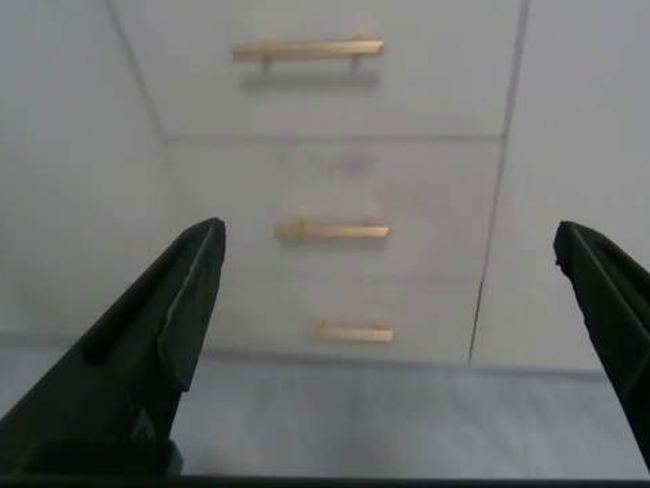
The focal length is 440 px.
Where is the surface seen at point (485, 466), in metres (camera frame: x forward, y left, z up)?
(0.673, -0.252, -0.350)

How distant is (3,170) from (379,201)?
51.6cm

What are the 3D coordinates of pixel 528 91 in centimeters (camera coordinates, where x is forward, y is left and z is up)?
(43.7, -21.0, 15.7)

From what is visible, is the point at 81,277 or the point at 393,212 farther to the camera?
the point at 81,277

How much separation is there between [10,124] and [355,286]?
499 millimetres

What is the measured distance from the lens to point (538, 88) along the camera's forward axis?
433 mm

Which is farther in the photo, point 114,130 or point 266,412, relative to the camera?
point 266,412

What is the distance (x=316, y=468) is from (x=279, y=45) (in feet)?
2.07

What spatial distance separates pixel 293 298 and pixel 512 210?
0.37 m

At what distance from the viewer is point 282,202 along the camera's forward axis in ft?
1.94

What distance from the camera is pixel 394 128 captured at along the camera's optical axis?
0.49 meters

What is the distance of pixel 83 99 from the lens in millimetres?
535

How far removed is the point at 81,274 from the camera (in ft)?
2.57

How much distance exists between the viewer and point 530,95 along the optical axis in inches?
17.27

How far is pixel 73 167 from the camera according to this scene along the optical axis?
24.08 inches

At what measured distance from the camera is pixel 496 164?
498 mm

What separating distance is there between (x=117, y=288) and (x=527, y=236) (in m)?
0.67

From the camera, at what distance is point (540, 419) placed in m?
0.70

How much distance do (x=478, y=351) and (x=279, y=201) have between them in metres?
0.45

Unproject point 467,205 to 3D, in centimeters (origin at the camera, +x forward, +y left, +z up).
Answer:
(54.3, -18.0, 4.9)

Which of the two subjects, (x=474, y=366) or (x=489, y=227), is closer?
(x=489, y=227)
